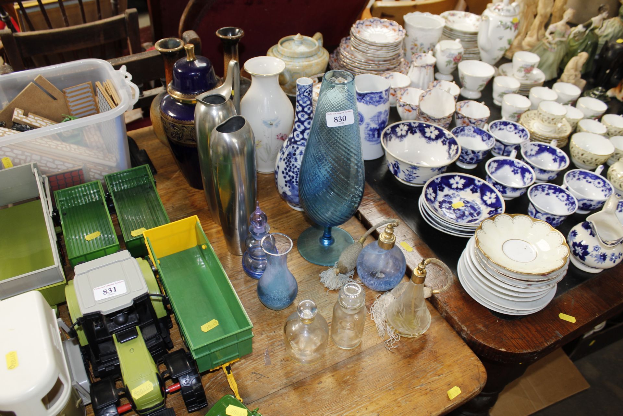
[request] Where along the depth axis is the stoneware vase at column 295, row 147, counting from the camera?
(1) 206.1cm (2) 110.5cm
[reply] 2
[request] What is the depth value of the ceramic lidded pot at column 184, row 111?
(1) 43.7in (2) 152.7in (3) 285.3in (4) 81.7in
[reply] 1
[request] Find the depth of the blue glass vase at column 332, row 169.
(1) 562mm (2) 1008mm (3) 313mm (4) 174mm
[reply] 2
